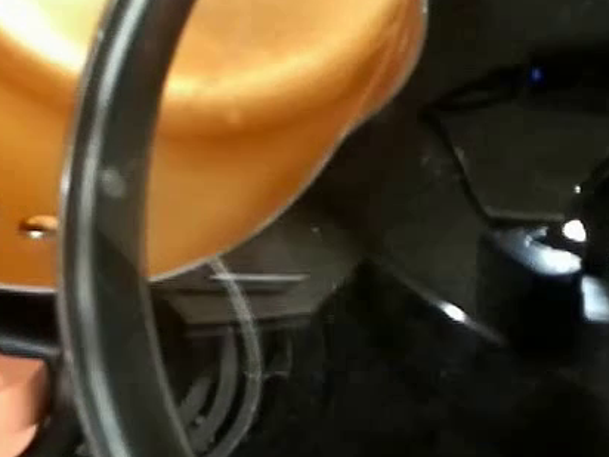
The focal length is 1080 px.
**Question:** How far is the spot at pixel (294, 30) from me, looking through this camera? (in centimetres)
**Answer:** roughly 40.8 cm

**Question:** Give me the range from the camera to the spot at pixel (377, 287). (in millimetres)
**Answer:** roughly 449 mm

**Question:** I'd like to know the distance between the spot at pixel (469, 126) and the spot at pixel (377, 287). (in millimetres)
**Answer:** roughly 82 mm

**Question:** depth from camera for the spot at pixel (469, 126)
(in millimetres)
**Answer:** roughly 406 mm

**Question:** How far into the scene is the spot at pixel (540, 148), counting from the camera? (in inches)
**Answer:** roughly 15.8 in

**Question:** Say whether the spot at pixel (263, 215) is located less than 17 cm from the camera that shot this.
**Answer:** no

